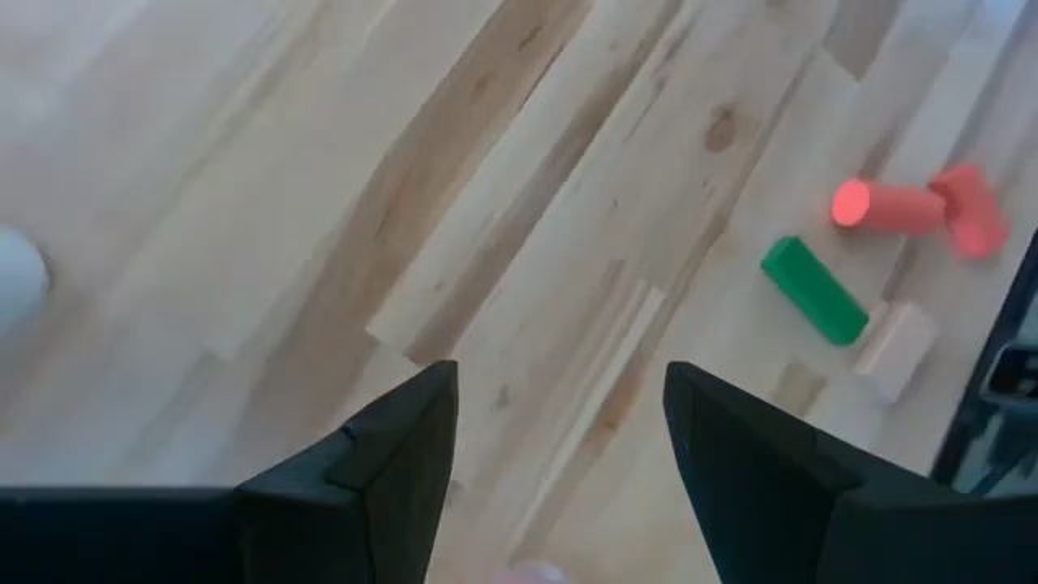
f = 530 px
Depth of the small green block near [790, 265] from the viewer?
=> 0.324 meters
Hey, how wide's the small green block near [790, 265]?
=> 0.028 meters
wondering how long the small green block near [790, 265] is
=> 0.080 meters
